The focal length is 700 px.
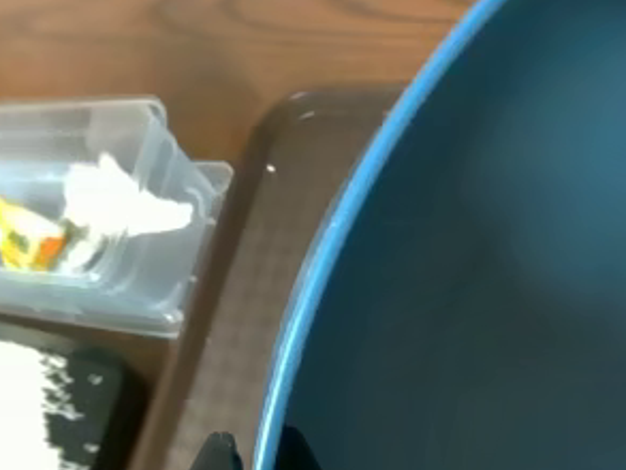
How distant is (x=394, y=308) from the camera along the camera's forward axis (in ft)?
0.38

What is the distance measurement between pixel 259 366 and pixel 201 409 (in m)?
0.05

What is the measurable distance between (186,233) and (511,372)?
0.41 m

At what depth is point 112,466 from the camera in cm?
43.6

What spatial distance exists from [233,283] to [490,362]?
1.205 ft

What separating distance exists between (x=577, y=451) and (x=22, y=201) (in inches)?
22.45

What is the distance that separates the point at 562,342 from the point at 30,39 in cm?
73.2

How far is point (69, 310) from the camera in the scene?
51.2 centimetres

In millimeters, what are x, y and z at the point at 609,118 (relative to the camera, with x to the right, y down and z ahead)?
(52, -21, 128)

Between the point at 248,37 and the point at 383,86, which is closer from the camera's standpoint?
the point at 383,86

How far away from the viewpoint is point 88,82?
656 mm

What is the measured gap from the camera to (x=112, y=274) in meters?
0.40

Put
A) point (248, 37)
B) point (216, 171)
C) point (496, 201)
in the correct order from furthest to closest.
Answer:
point (248, 37)
point (216, 171)
point (496, 201)

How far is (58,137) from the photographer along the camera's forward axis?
530mm

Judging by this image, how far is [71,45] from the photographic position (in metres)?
0.69

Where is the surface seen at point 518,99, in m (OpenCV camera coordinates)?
(0.033, -0.022, 0.117)

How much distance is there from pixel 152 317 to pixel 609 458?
0.39 meters

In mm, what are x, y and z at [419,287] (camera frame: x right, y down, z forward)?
(17, 9, 118)

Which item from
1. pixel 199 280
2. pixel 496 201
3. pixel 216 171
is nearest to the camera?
pixel 496 201

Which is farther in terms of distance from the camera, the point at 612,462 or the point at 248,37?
the point at 248,37

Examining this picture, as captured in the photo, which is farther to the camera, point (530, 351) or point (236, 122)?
point (236, 122)

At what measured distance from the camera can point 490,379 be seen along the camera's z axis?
0.13 metres

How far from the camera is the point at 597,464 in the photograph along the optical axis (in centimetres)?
13.9
